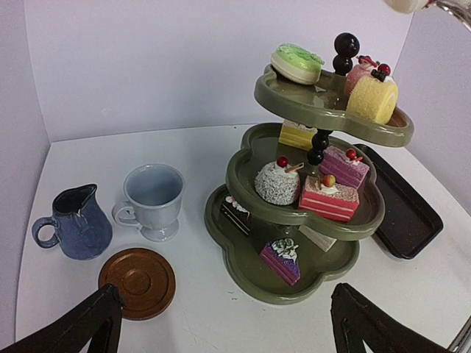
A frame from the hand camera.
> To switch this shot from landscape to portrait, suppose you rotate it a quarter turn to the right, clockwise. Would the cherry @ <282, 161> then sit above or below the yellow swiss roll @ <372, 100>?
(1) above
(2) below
1
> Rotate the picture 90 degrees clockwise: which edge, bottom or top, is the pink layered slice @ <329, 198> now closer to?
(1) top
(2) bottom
2
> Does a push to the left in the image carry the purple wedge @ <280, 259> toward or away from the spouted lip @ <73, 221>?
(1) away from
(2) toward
2
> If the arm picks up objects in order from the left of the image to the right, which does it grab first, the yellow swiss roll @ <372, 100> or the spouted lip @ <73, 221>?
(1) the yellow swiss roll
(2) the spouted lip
2
